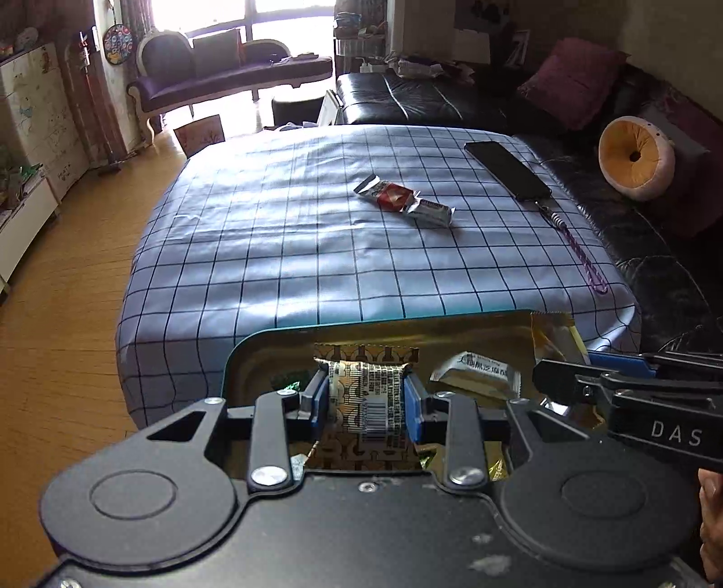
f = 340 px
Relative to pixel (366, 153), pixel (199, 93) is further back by 148.9 centimeters.
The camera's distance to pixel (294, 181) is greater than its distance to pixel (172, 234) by 7.8 centimeters.
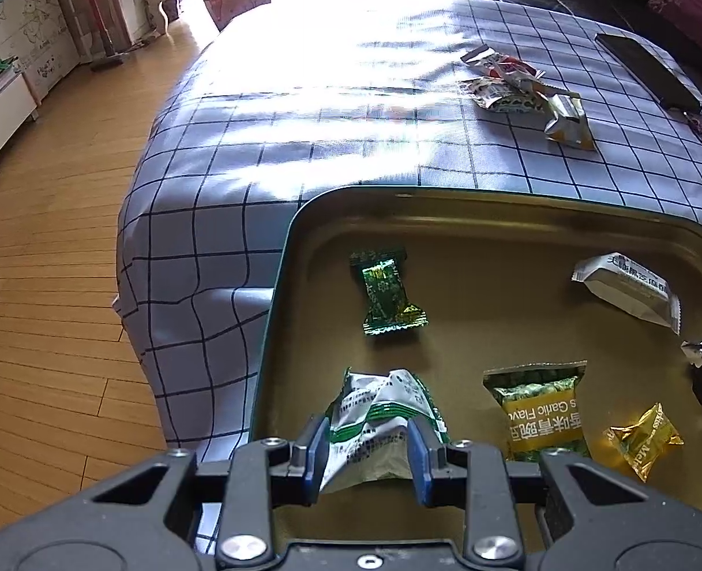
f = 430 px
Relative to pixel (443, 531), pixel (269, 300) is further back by 10.9 centimeters.
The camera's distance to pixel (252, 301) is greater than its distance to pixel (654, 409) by 10.9 centimeters.
